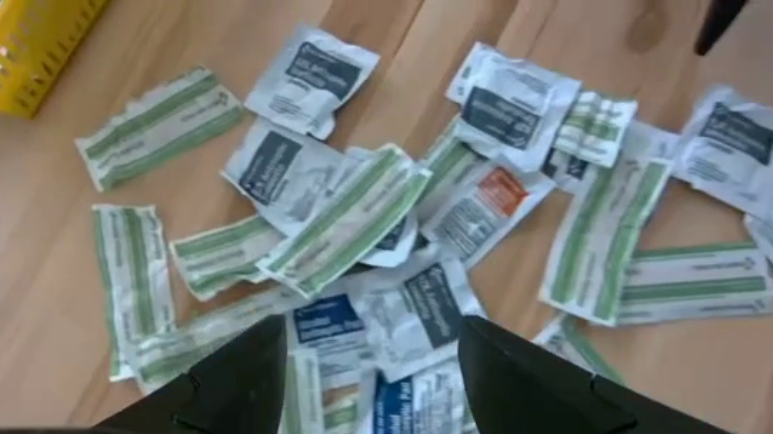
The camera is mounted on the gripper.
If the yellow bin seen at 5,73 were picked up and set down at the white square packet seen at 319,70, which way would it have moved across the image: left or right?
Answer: right
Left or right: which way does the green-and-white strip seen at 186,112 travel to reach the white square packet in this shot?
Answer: right
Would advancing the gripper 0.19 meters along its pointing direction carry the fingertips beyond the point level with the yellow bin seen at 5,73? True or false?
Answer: true
